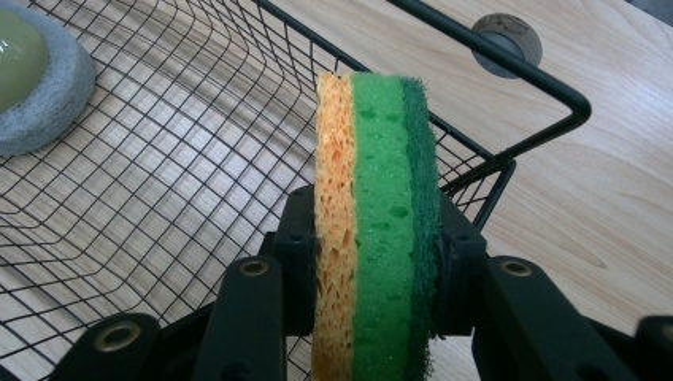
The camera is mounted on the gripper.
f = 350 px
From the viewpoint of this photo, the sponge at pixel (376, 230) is 0.073m away.
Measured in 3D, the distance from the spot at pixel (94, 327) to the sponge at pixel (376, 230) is 0.054m.
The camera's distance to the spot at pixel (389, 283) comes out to 0.072m.
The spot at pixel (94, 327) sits 0.057m from the camera.
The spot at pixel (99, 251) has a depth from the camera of 0.177m.
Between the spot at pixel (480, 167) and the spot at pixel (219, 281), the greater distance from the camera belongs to the spot at pixel (219, 281).
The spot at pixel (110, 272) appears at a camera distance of 0.176m.
